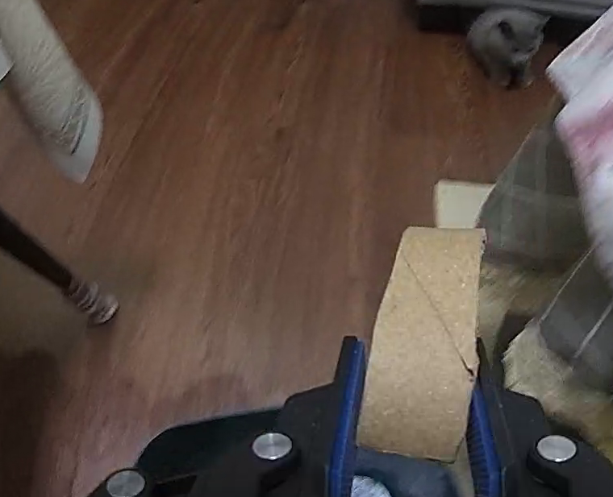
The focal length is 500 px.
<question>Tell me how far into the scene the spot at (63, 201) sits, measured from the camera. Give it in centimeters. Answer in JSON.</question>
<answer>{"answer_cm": 83.8}</answer>
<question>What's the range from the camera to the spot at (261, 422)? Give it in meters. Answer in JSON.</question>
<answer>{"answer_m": 0.344}</answer>
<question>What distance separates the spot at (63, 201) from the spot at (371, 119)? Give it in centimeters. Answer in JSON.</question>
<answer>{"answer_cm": 60.0}</answer>
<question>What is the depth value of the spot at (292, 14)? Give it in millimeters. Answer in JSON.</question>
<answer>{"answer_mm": 1143}</answer>
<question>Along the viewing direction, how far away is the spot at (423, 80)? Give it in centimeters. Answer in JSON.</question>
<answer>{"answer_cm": 96.8}</answer>
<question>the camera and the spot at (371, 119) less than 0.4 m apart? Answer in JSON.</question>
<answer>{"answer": false}</answer>
